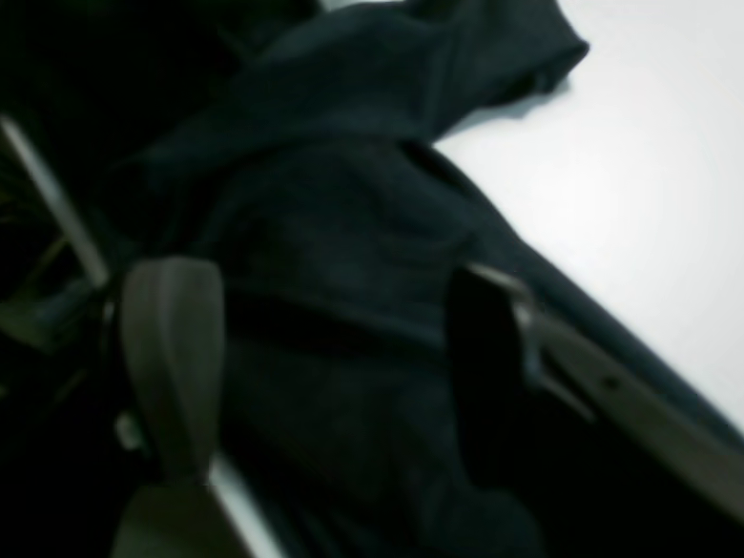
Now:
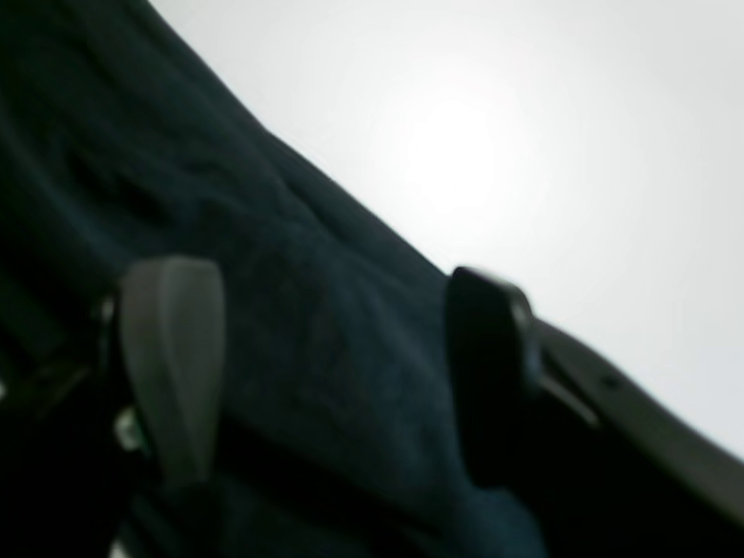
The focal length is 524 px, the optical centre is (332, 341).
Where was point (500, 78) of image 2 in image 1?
out of view
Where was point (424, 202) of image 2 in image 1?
[682, 311]
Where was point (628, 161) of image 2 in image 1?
out of view
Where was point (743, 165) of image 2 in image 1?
out of view
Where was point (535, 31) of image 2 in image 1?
out of view
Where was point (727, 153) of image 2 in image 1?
out of view
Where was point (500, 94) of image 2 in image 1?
out of view
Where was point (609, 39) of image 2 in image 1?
out of view
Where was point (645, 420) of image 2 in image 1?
on the gripper
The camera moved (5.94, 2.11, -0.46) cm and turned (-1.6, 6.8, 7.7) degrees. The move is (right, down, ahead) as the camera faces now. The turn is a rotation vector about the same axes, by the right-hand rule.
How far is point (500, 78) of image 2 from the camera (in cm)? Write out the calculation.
In image 1: out of view, so can't triangulate
Depth ≈ 20.0 cm
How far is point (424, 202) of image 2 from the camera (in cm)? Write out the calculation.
In image 1: (682, 311)
Lens distortion: small
Corrected for the turn = (682, 311) rotated by (1.6, -6.8, -7.7) degrees = (592, 259)
Parallax in x = 592 - 424 = 168 px
Pixels from centre = 592 - 332 = 260 px
Depth = (focal length × move right - pixels from centre × move ahead) / parallax = (524 × 5.94 - 260 × (-0.46)) / 168 = (3112.56 - (-119.6)) / 168 = 3232.16 / 168 = 19.2 cm
